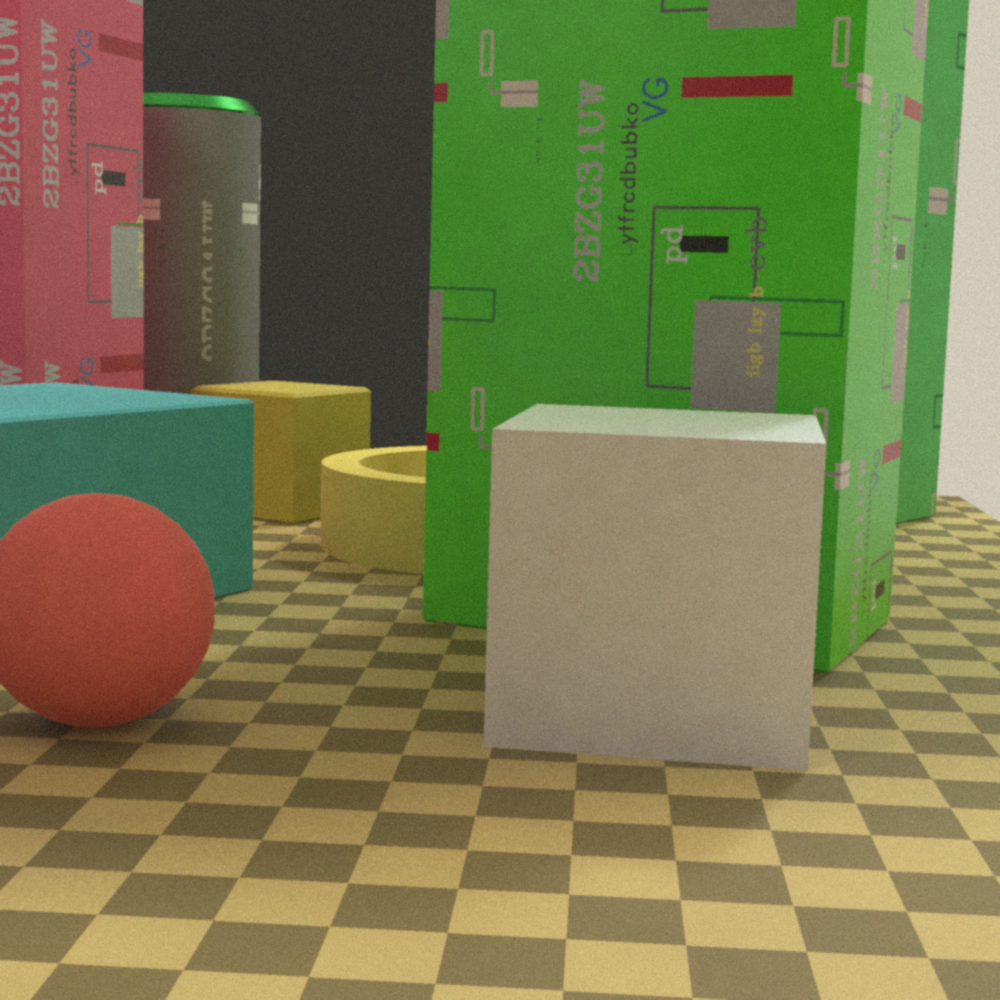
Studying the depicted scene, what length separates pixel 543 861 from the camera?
8.79 inches

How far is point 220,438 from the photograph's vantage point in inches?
15.17

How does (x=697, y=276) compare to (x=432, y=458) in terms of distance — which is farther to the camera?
(x=432, y=458)

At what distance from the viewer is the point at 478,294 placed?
1.168 ft

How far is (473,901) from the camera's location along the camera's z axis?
20.8cm

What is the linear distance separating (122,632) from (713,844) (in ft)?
0.327

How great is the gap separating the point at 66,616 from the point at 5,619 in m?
0.011

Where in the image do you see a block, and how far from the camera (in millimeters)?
[654,584], 268 millimeters

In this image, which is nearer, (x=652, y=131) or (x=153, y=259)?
(x=652, y=131)

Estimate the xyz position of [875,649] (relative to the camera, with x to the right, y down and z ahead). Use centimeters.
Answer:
(8.2, 3.3, 35.7)

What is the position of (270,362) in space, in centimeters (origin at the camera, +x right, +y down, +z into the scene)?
(-13.5, -8.1, 96.3)

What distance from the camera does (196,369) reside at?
552 mm

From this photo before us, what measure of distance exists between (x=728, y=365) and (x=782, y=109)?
5.2 cm

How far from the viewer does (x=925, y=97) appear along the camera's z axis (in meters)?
0.521

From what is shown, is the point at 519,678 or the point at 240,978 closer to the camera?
the point at 240,978

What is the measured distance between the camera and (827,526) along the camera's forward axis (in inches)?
12.97

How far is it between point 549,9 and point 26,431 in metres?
0.139

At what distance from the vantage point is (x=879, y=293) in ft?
1.134
